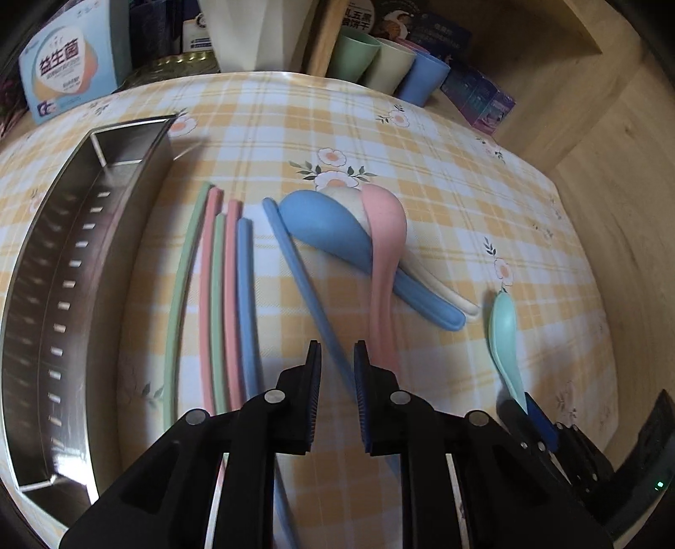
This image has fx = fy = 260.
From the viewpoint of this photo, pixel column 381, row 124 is 0.265 m away.
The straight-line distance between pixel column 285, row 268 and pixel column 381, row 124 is 0.225 m.
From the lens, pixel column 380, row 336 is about 0.152 m away.
